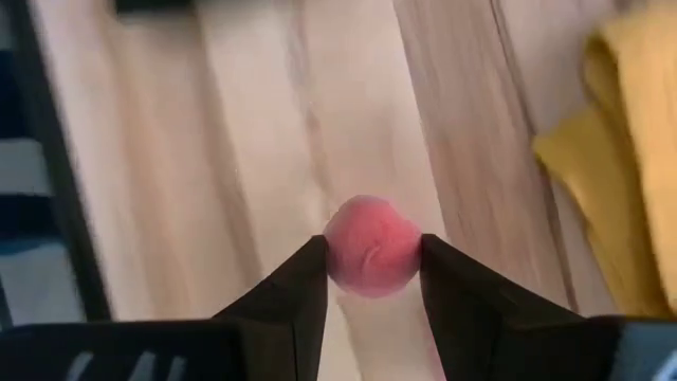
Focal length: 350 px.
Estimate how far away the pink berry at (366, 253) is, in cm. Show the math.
Real size ≈ 2.9 cm
Edge pixels: (338, 285), (400, 215)
Size in the image = sqrt((400 - 338)^2 + (285 - 215)^2) = 94 px
Distance from the camera = focal length * real size / size in the image = 350 * 2.9 / 94 = 10.8 cm
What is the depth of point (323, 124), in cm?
15.4
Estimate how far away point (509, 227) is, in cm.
14.2
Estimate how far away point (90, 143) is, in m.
0.180
